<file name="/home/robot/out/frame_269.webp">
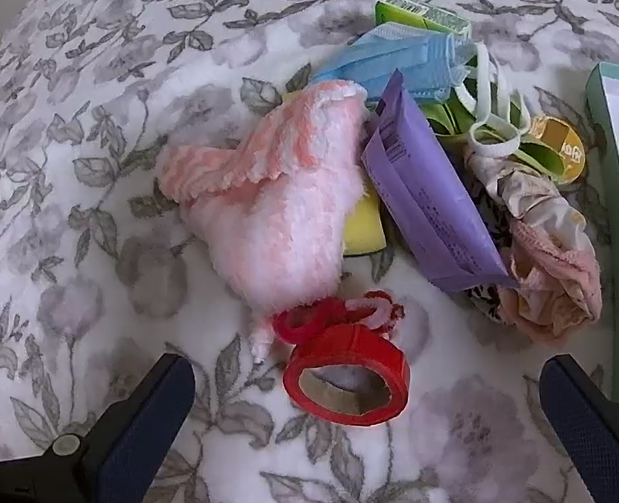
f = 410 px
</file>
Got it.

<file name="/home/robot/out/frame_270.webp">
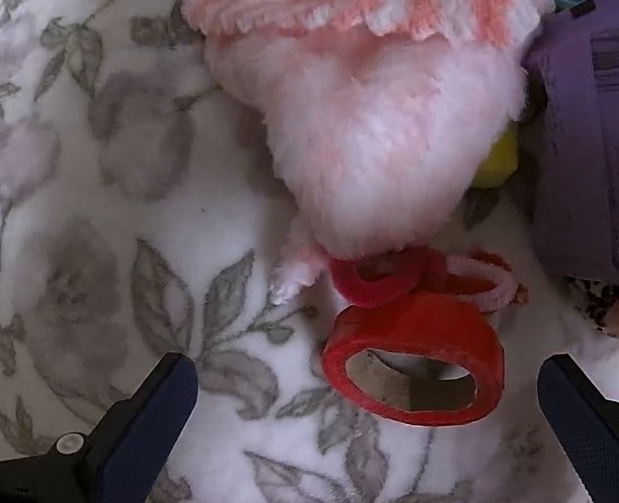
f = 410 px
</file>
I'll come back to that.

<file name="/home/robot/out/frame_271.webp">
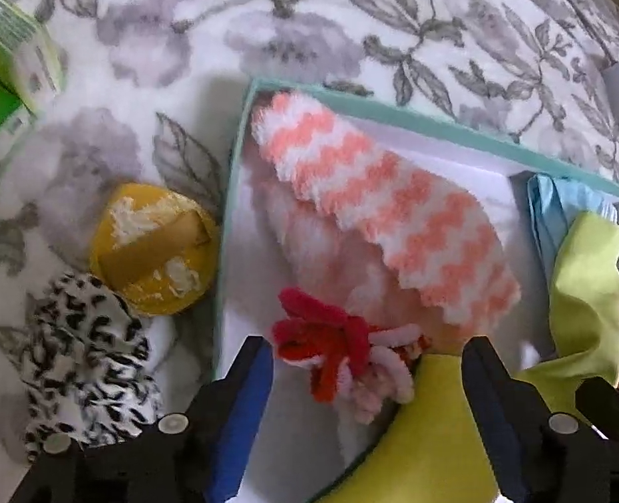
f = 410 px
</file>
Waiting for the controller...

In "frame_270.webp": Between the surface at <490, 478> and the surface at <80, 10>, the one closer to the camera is the surface at <490, 478>.
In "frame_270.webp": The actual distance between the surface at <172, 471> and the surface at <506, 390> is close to 0.142 m.
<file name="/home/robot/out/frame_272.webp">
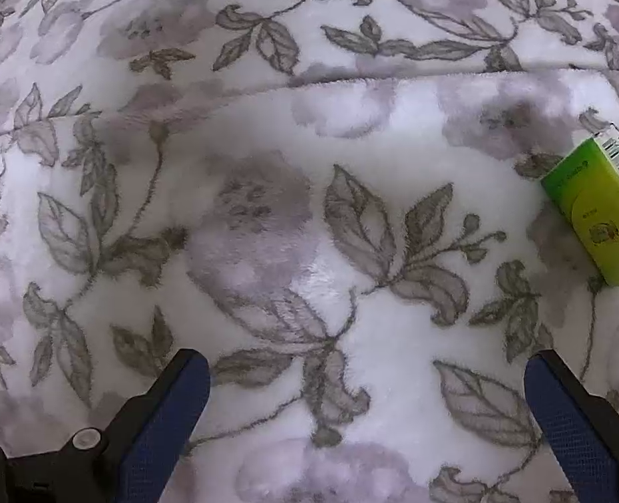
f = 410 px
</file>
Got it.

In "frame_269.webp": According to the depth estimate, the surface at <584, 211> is 0.209 m from the camera.
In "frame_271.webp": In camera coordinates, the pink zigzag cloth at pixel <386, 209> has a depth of 0.160 m.
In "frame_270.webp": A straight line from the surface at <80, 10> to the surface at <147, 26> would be 0.052 m long.
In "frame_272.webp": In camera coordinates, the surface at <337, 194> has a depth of 0.175 m.
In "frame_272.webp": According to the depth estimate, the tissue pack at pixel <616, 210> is 0.129 m from the camera.
